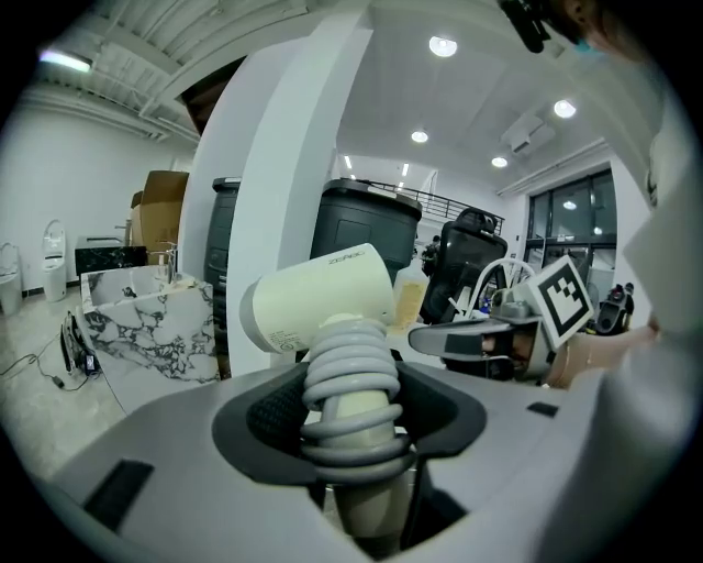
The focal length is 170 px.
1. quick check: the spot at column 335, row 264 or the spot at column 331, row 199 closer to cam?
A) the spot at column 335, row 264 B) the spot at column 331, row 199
A
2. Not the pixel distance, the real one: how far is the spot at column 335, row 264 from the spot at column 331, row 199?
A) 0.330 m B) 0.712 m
B
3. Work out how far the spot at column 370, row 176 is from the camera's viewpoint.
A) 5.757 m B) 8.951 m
A
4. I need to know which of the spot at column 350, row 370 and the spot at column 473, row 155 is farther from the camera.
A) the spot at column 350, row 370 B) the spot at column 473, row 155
B
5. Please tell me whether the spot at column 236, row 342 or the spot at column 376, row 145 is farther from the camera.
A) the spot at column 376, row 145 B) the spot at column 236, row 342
A
